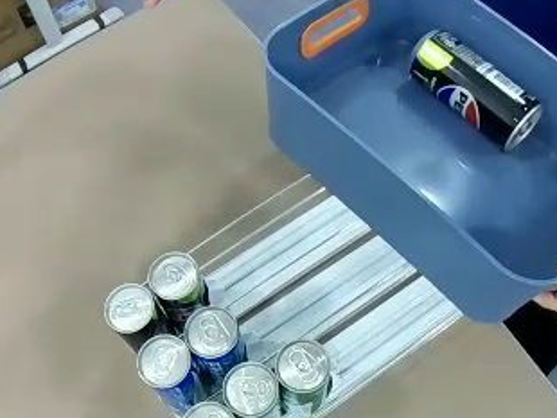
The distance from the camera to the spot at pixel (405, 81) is 59.1 cm.
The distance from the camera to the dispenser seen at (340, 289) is 75.4 cm.
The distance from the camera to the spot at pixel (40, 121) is 90.2 cm.
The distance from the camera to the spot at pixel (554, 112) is 51.4 cm.
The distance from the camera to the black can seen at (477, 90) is 52.1 cm.
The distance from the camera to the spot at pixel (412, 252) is 49.3 cm.
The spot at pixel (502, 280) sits 41.6 cm from the camera.
